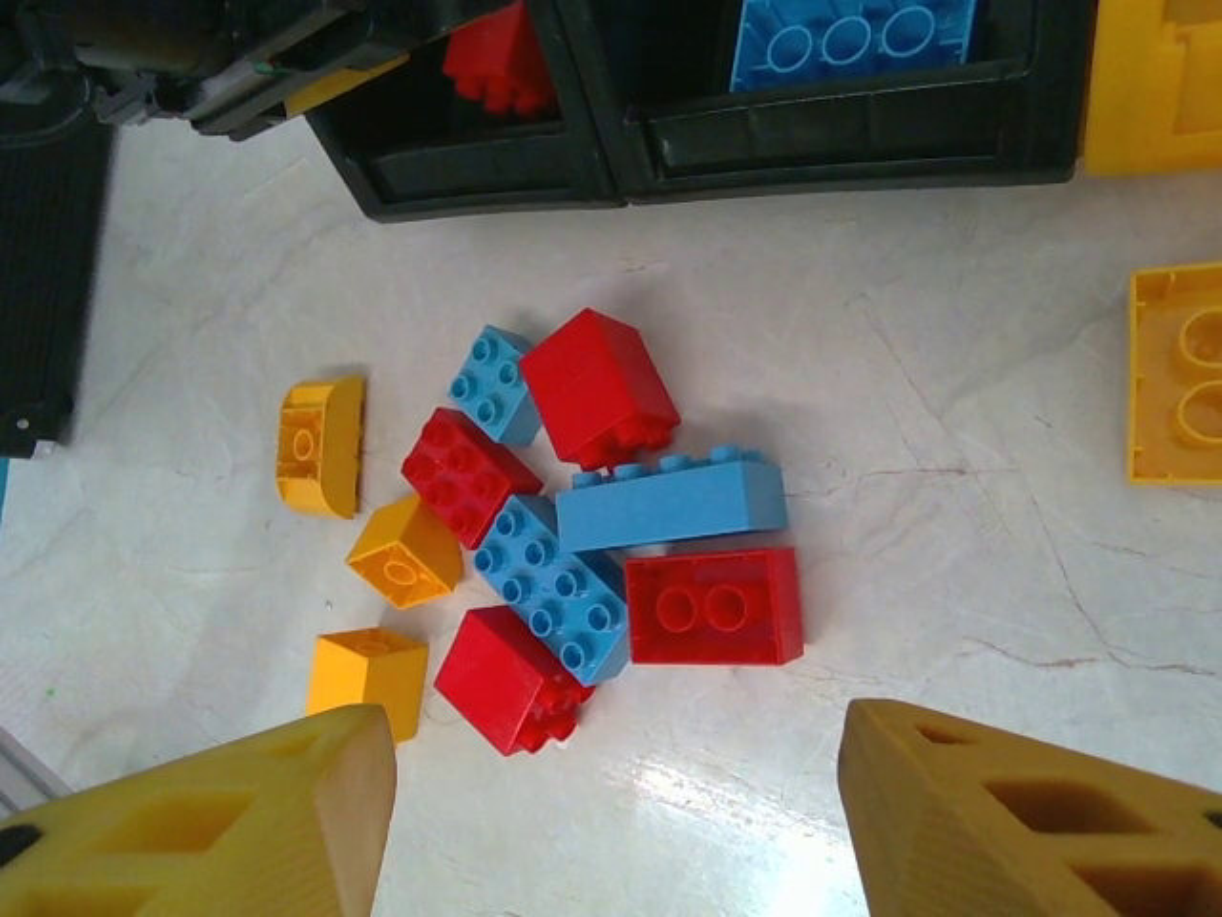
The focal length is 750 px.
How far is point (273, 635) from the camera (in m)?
0.36
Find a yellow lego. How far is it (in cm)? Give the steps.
Position in the image: (319, 415)
Edge pixels: (315, 513), (323, 381)
Apparent size = sqrt((323 - 315)^2 + (513 - 381)^2) = 132 px
Real size: about 5.7 cm
Distance = focal length * real size / apparent size = 750 * 5.7 / 132 = 32.4 cm
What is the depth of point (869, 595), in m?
0.21
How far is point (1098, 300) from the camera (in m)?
0.19
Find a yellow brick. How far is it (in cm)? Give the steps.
Position in the image: (363, 667)
Edge pixels: (314, 674), (423, 690)
Apparent size = sqrt((423 - 314)^2 + (690 - 674)^2) = 110 px
Real size: about 4.3 cm
Distance = focal length * real size / apparent size = 750 * 4.3 / 110 = 29.3 cm
